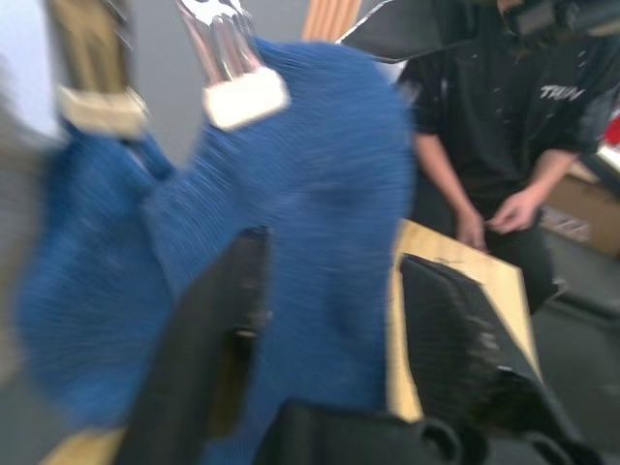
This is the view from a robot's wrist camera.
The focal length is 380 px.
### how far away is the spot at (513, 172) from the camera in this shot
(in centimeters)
The depth is 89 cm.

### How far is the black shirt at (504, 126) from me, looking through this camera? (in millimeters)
I'd say 873 mm.

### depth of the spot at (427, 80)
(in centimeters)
Its depth is about 87 cm.

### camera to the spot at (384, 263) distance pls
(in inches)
The depth is 4 in.

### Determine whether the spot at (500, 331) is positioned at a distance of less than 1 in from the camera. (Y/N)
N

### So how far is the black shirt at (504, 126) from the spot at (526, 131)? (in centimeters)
roughly 5 cm

